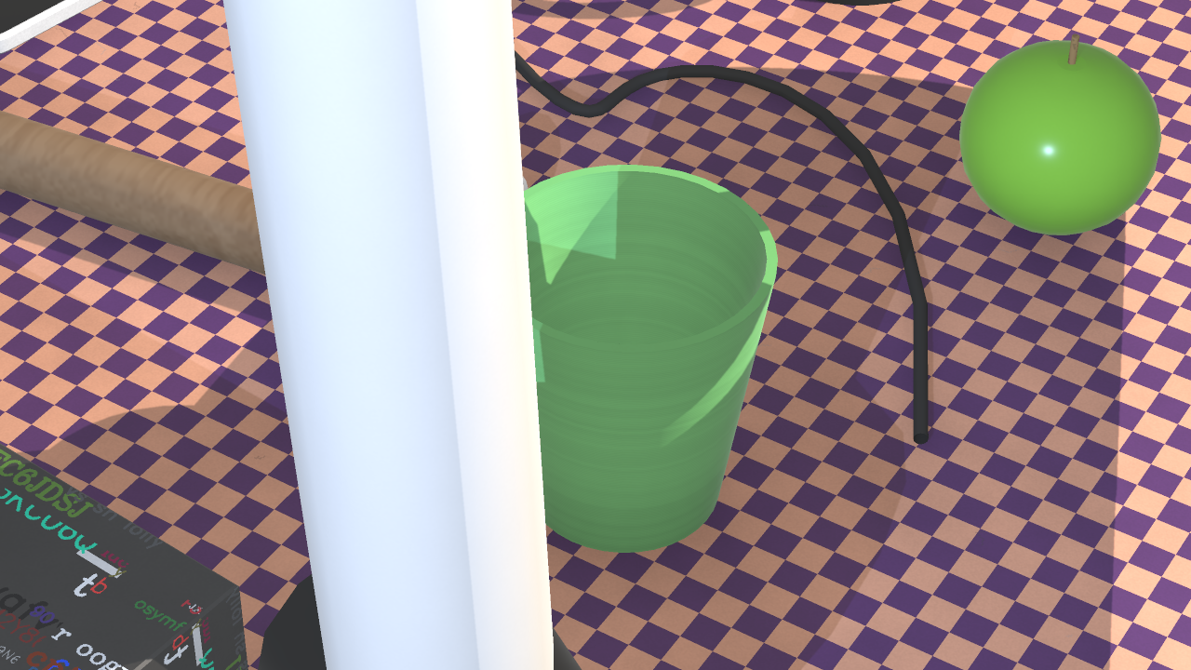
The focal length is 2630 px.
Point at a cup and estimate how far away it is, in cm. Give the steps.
Position in the image: (641, 402)
Edge pixels: (646, 166), (671, 544)
Size in the image = sqrt((671 - 646)**2 + (544 - 166)**2) = 379 px
Actual size ~ 10.9 cm
Depth = focal length * actual size / size in the image = 2630 * 10.9 / 379 = 75.6 cm
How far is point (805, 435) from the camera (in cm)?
79.8
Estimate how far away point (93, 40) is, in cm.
95.0
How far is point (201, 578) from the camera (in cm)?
67.1
